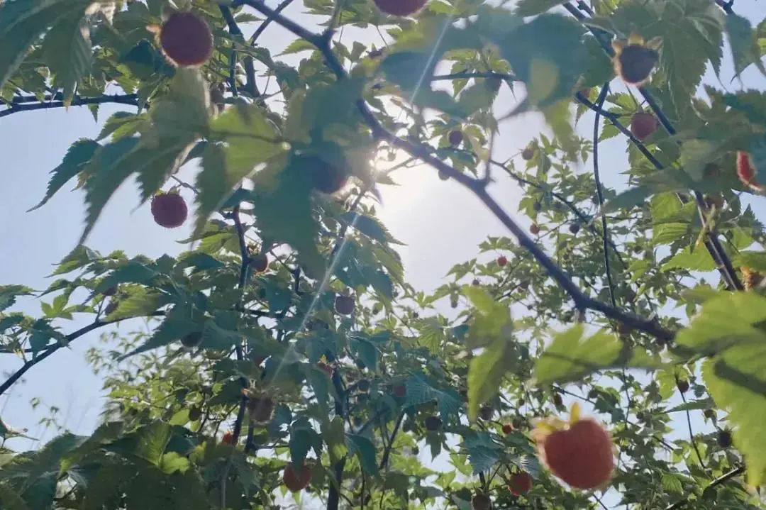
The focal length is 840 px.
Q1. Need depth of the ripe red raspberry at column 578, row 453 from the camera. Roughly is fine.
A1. around 19 centimetres

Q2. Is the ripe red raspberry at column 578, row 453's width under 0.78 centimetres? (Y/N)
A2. N

